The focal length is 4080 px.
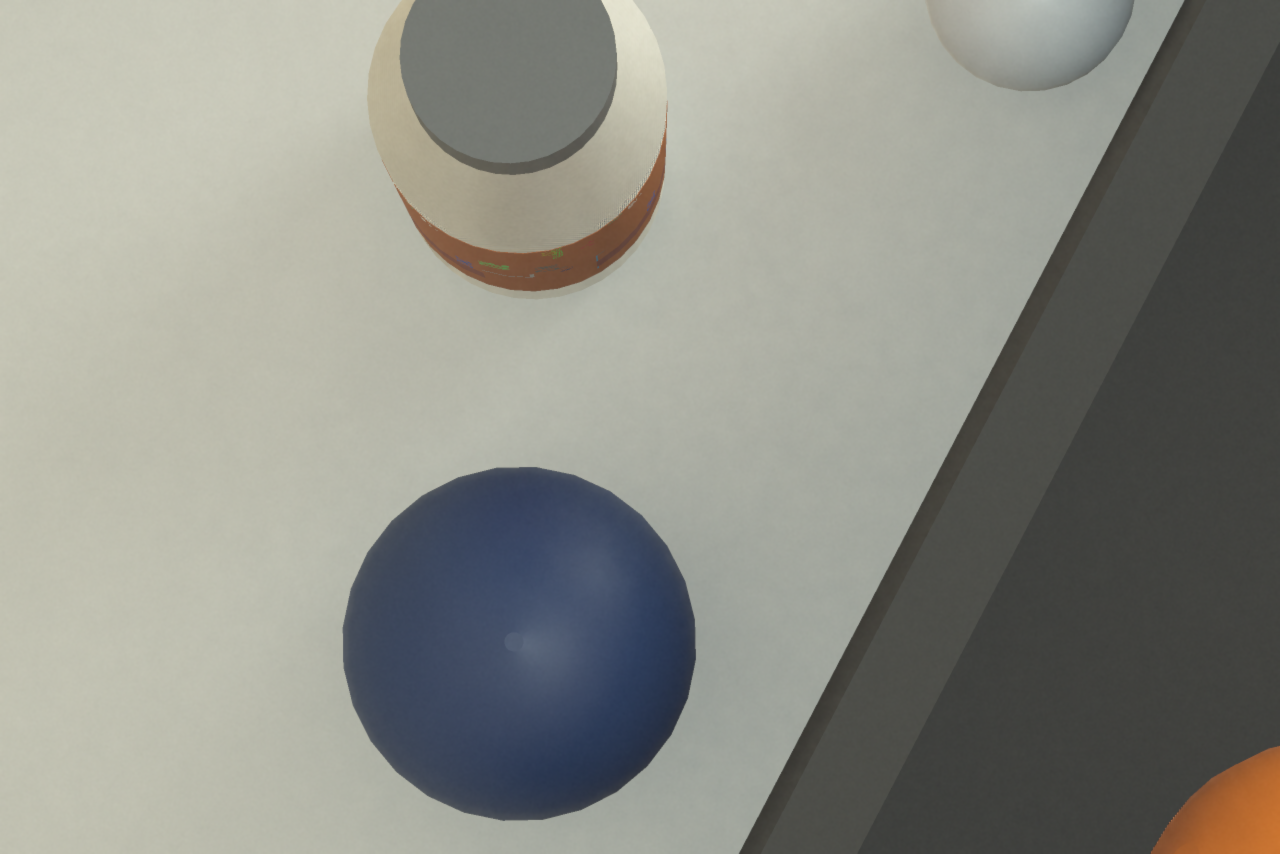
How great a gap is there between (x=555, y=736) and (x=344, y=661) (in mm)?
41

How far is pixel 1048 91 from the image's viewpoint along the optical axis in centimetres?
68.8

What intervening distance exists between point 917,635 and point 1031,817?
8.1 centimetres

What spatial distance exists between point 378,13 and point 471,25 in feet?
0.42

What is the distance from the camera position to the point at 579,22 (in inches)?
22.16

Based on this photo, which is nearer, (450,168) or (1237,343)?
(450,168)

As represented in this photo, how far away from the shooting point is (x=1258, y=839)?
1.918ft

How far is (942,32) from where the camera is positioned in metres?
0.67

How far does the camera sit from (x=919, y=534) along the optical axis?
0.63 metres

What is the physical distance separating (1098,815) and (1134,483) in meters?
0.06

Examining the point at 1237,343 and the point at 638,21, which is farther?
the point at 1237,343

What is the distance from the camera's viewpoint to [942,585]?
60.8 cm

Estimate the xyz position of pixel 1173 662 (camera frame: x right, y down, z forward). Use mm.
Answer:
(89, 39, 679)

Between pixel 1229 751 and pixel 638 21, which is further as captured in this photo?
pixel 1229 751

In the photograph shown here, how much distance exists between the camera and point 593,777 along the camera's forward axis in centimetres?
63.8

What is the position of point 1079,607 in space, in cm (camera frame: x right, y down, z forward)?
(7.3, 3.0, 67.9)

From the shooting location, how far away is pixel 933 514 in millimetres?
622
